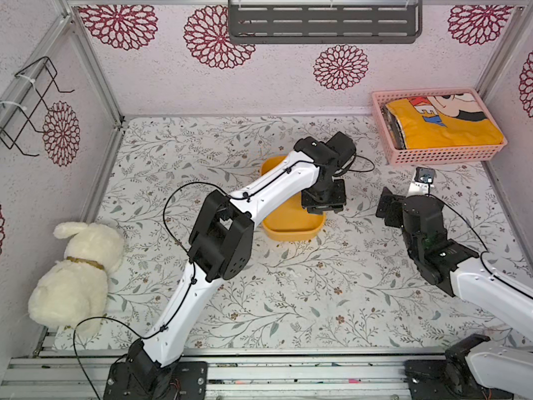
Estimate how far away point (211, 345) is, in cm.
80.5
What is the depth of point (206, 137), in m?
1.195
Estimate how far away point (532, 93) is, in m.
0.996
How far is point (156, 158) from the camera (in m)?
1.136
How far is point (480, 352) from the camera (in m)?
0.626
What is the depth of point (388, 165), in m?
1.114
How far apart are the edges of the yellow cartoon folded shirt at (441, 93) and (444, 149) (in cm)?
22.1
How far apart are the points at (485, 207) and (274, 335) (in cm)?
66.4
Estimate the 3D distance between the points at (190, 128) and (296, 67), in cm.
39.3
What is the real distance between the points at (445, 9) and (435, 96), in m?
0.285
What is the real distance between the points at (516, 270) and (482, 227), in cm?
12.4
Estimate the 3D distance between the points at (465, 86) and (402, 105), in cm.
23.2
